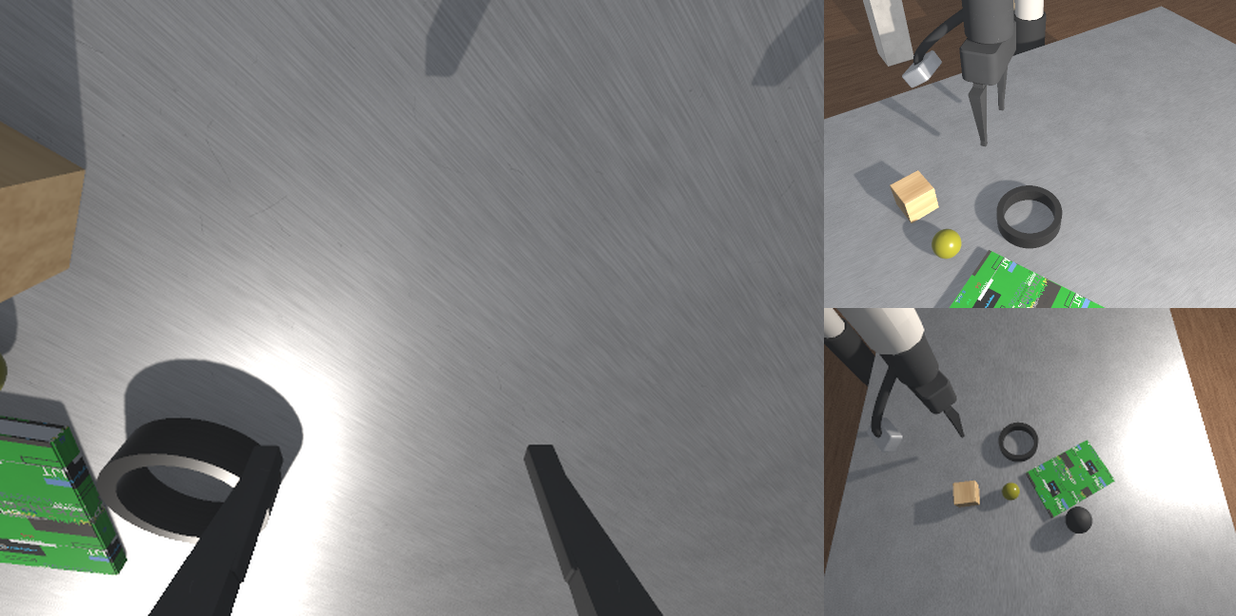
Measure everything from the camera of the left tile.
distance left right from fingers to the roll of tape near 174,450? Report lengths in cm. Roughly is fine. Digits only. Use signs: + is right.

-12

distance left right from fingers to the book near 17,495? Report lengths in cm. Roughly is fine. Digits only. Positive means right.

-25

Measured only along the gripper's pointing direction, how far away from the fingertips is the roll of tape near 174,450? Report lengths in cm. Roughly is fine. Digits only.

4

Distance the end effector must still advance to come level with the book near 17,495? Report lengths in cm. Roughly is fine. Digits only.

5

